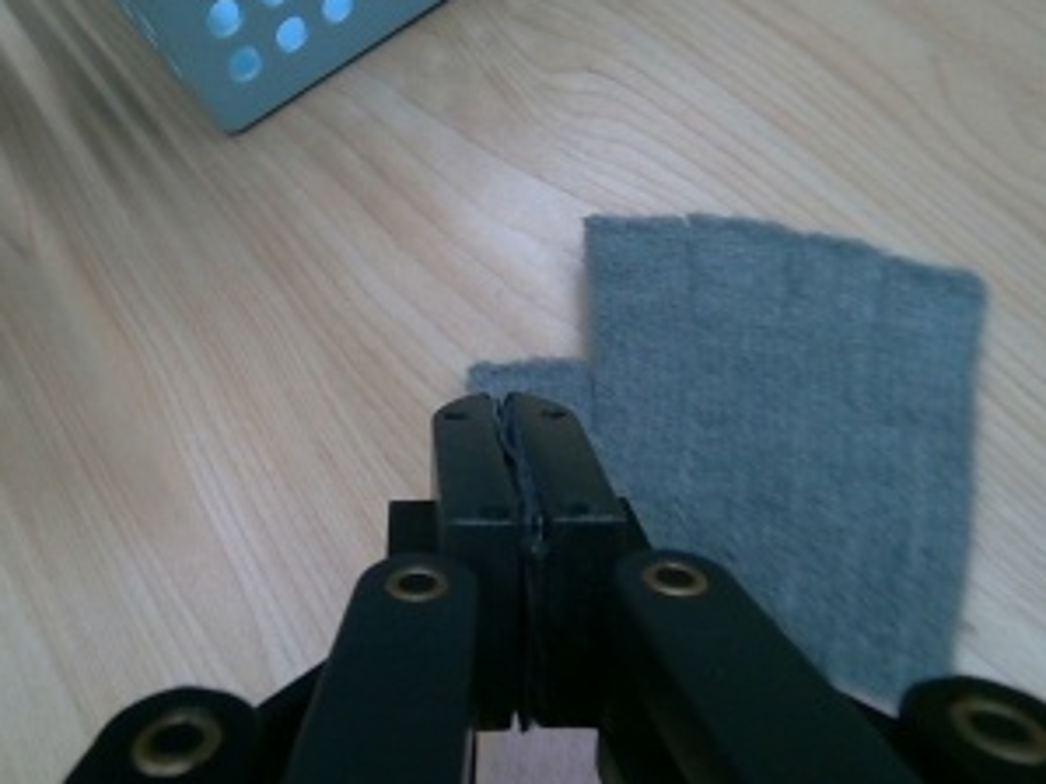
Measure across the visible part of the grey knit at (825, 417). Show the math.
Actual span ≈ 10.8 cm
Edges: (585, 231), (975, 533)
Span in the image = √((975 - 585)² + (533 - 231)²) = 493 px
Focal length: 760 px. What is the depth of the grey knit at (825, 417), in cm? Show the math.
Depth = focal length · actual span / span in the image = 760 · 10.8 / 493 = 16.6 cm
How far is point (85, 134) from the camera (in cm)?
22.7
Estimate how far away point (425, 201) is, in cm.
20.5
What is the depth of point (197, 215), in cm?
21.2
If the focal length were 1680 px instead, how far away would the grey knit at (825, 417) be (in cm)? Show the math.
Depth = focal length · actual span / span in the image = 1680 · 10.8 / 493 = 36.8 cm
